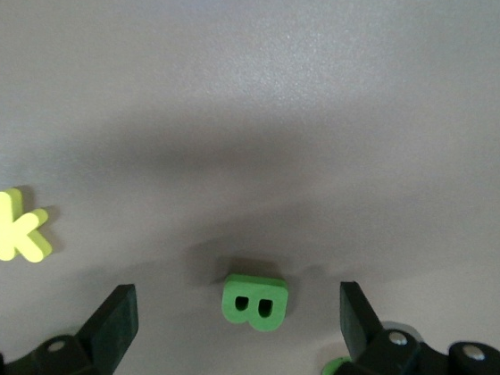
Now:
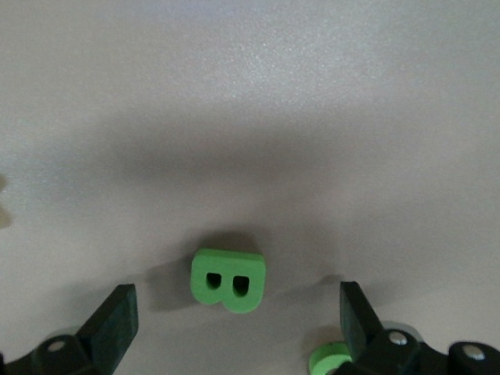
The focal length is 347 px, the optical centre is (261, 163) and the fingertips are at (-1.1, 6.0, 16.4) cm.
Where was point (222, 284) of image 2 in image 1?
[249, 306]
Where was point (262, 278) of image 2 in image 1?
[284, 301]
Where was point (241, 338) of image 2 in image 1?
[263, 352]
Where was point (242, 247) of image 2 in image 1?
[263, 267]
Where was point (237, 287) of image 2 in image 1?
[262, 309]
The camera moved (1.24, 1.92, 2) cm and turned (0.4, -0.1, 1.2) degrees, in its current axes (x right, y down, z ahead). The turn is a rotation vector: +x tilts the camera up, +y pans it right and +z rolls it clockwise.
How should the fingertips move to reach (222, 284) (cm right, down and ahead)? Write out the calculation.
Same point in image 1: (249, 306)
Lens distortion: small
Corrected for the turn = (249, 306) rotated by (-0.4, 0.1, -1.2) degrees = (253, 309)
Shift in x = 253 - 222 = 31 px
Pixels from centre = 253 - 261 = -8 px
Depth = (focal length * move right - pixels from centre * move ahead) / shift = (347 * 1.24 - (-8) * 2) / 31 = (430.28 - (-16)) / 31 = 446.28 / 31 = 14.4 cm
Right of the camera = (x - centre x) * depth / focal length = (222 - 261) * 14.4 / 347 = -1.6 cm
Down from the camera = (y - centre y) * depth / focal length = (284 - 163) * 14.4 / 347 = 5.0 cm
From the fingertips = (right, down, depth) - fingertips = (-1.6, 5.0, 14.4) - (-1.1, 6.0, 16.4) = (-0.5, -1.0, -2.0) cm
Would closing now pinch that exact spot? maybe
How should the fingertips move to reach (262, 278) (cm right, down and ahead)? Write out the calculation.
Same point in image 1: (284, 301)
Lens distortion: small
Corrected for the turn = (284, 301) rotated by (-0.4, 0.1, -1.2) degrees = (288, 303)
Shift in x = 288 - 262 = 26 px
Pixels from centre = 288 - 261 = 27 px
Depth = (focal length * move right - pixels from centre * move ahead) / shift = (347 * 1.24 - 27 * 2) / 26 = (430.28 - 54) / 26 = 376.28 / 26 = 14.5 cm
Right of the camera = (x - centre x) * depth / focal length = (262 - 261) * 14.5 / 347 = 0.0 cm
Down from the camera = (y - centre y) * depth / focal length = (278 - 163) * 14.5 / 347 = 4.8 cm
From the fingertips = (right, down, depth) - fingertips = (0.0, 4.8, 14.5) - (-1.1, 6.0, 16.4) = (1.1, -1.2, -1.9) cm
Would closing now pinch that exact spot? maybe
